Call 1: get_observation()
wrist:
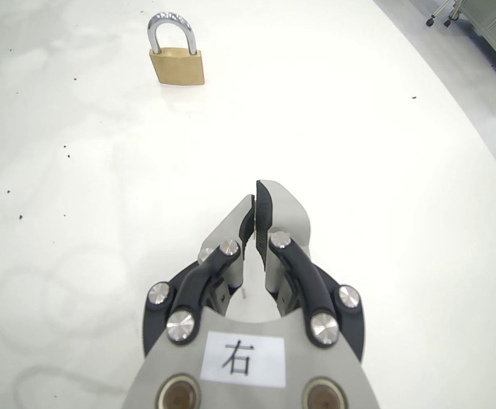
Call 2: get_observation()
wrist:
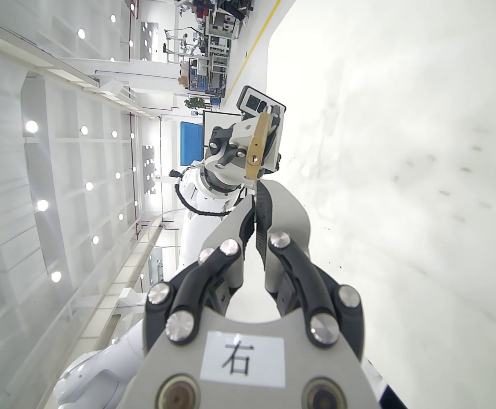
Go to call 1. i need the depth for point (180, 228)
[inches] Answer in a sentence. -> Point (180, 228) sits 6.1 in from the camera.
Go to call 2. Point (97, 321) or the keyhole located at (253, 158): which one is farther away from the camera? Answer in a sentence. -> Of point (97, 321) and the keyhole located at (253, 158), the one farther from the camera is point (97, 321).
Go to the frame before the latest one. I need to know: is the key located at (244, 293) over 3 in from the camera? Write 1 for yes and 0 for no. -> 1
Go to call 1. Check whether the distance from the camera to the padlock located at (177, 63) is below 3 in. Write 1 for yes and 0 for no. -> 0
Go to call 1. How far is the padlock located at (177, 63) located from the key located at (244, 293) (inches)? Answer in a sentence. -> In the real scene, the padlock located at (177, 63) and the key located at (244, 293) are separated by 8.0 in, point to point.
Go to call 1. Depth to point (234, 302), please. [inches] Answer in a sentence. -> The depth of point (234, 302) is 5.7 in.
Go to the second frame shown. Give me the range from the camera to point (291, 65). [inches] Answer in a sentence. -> In camera coordinates, point (291, 65) has a depth of 16.1 in.
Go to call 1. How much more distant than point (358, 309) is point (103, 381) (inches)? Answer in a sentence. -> Compared with point (358, 309), point (103, 381) is farther from the lens by 2.3 in.
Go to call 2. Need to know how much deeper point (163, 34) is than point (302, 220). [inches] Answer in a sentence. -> The depth offset of point (163, 34) relative to point (302, 220) is 182.4 in.
